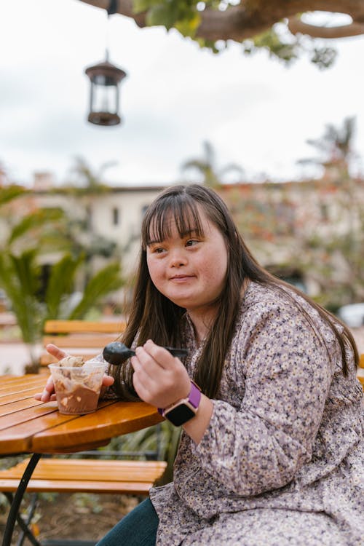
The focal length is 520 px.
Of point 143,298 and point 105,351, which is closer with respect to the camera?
point 105,351

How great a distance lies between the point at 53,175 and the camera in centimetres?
2723

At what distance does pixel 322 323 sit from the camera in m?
1.42

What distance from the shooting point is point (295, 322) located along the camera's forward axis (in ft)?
4.19

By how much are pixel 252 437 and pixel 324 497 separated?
0.87 feet

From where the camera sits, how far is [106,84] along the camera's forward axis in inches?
175

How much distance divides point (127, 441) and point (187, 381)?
3.13 m

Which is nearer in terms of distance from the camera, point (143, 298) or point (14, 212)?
point (143, 298)

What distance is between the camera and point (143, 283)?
5.89 feet

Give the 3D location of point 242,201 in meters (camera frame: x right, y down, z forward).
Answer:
(1.82, -2.15, 15.54)

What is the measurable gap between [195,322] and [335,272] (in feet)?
48.6

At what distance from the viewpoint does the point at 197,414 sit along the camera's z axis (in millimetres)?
1147

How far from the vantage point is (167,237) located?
4.93 ft

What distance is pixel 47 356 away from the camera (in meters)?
3.00

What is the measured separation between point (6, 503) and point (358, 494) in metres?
2.87

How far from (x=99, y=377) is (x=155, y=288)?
1.46 feet

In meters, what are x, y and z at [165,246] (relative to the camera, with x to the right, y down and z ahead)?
(-0.05, -0.08, 1.52)

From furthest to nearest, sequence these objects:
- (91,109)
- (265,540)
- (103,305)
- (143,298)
(103,305) > (91,109) > (143,298) > (265,540)

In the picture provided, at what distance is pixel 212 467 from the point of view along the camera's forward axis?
3.73ft

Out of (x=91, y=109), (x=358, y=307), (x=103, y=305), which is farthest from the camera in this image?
(x=103, y=305)

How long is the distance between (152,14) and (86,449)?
2.02 meters

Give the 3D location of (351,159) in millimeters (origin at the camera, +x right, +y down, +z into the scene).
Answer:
(4838, -3236, 14844)

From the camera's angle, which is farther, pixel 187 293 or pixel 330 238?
pixel 330 238
